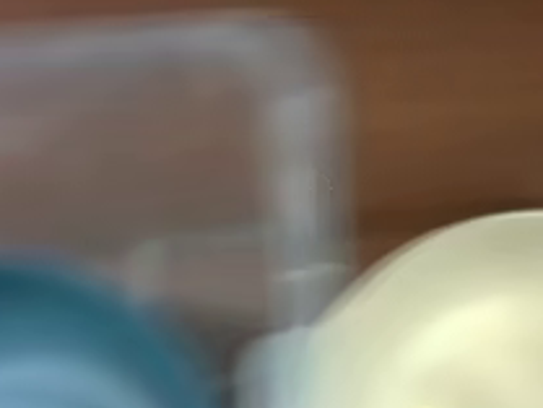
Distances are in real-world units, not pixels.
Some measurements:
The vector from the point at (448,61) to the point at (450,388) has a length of 0.167m.
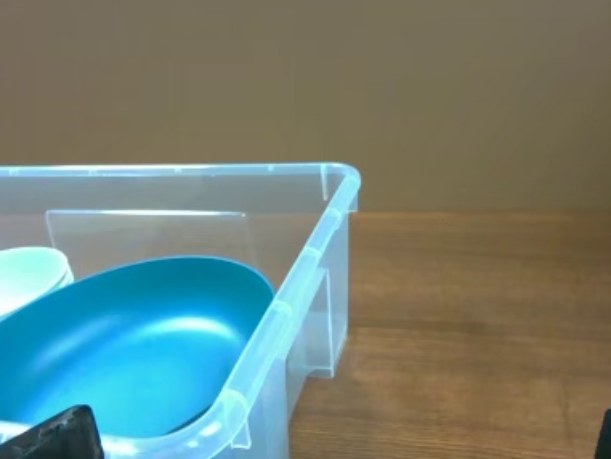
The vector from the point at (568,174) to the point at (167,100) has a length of 0.474m.
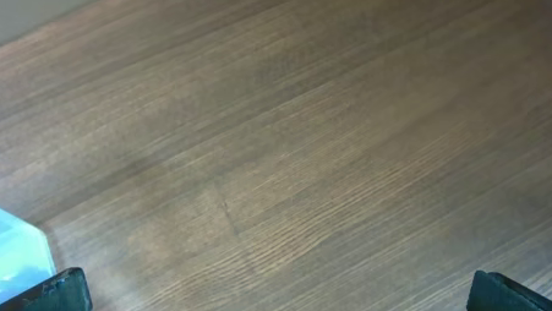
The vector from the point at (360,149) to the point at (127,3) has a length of 0.327m.
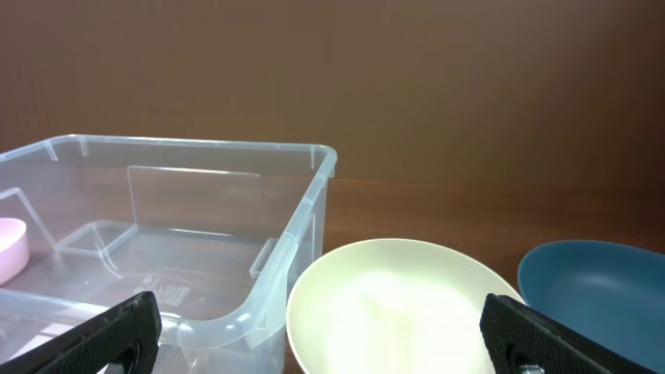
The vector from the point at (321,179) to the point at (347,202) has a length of 0.242m.
